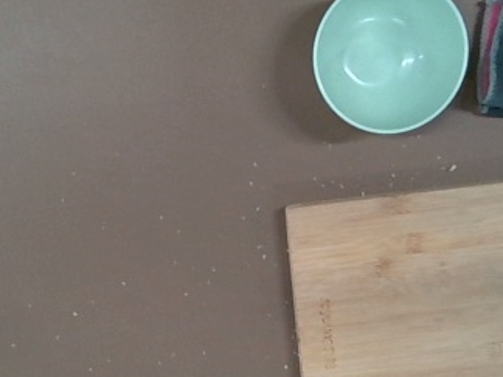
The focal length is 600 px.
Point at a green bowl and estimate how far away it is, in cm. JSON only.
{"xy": [390, 47], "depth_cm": 49.6}
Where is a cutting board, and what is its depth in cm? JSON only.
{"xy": [424, 318], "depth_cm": 54.2}
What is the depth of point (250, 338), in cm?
56.1
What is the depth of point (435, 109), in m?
0.467
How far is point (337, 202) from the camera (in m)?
0.524
